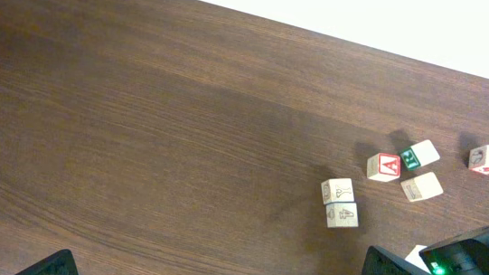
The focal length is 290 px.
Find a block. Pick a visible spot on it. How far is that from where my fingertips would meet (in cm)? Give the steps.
Where the fingertips would meet: at (219, 264), depth: about 9.5 cm
Block: at (421, 187), depth: about 38.9 cm
Forward = object depth - fingertip depth = 38.9 - 9.5 = 29.4 cm
Right of the fingertips: about 26.8 cm
Down from the fingertips: about 0.3 cm
Total distance = sqrt(forward^2 + right^2 + down^2) = sqrt(29.4^2 + 26.8^2 + 0.3^2) = 39.8 cm
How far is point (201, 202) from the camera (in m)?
0.404
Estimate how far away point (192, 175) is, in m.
0.414
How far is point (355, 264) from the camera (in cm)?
38.9
